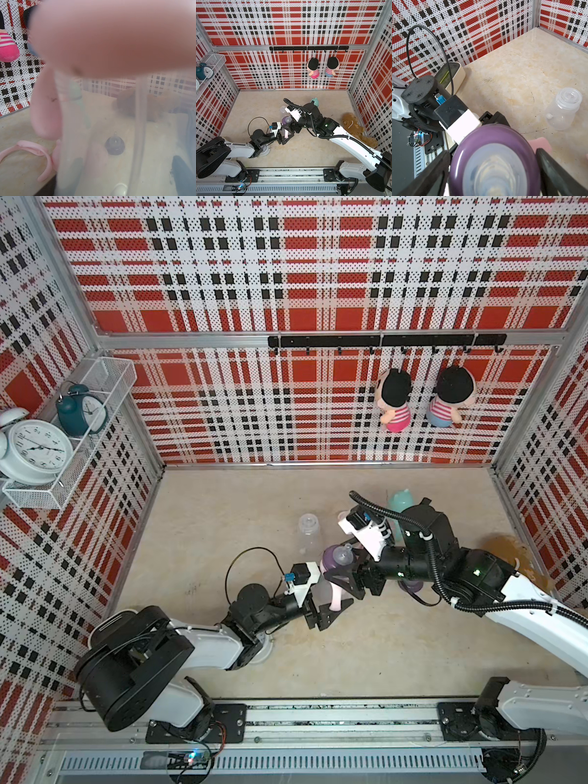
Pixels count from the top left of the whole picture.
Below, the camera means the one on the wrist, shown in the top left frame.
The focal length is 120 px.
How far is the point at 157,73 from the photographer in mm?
111

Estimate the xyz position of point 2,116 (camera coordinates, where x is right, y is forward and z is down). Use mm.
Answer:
(-370, 583, 71)

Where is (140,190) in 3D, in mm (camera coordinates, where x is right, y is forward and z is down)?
(22, 58, 46)

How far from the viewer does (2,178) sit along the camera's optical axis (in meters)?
0.306

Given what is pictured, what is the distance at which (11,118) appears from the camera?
542mm

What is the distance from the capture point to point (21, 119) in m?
0.532

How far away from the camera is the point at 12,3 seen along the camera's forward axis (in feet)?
1.737

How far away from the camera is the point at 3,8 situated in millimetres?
515

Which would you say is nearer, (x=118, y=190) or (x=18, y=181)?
(x=118, y=190)

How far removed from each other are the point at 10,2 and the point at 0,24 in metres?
0.158

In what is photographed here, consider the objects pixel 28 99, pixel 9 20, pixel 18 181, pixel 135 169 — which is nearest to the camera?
pixel 135 169

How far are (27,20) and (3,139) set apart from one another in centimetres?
40.9

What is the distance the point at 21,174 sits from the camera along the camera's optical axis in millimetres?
309

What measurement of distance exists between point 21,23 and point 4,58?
19.9 cm

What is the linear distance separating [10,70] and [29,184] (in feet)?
1.518

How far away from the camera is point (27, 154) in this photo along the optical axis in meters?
0.355

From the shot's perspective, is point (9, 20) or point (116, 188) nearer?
point (116, 188)
